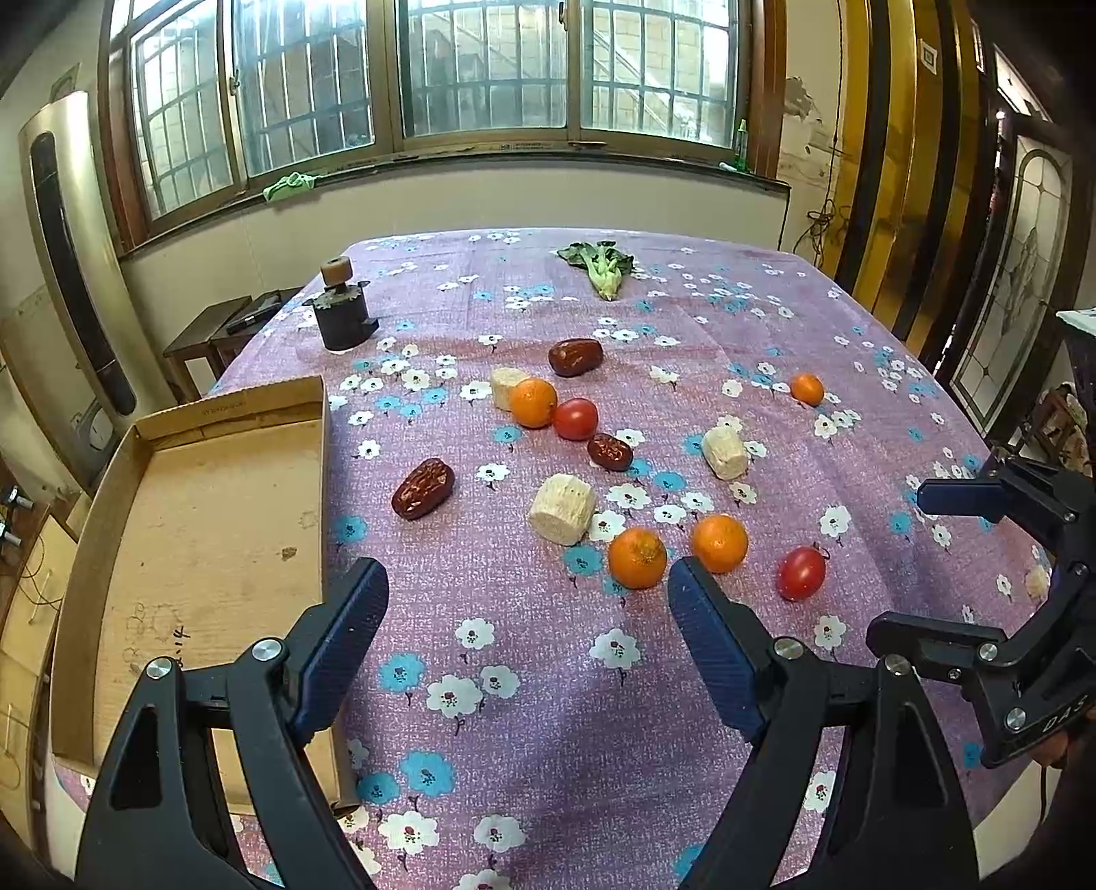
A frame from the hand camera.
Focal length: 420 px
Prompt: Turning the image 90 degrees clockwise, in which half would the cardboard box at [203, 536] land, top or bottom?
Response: top

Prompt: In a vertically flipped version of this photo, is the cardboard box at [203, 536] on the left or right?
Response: left

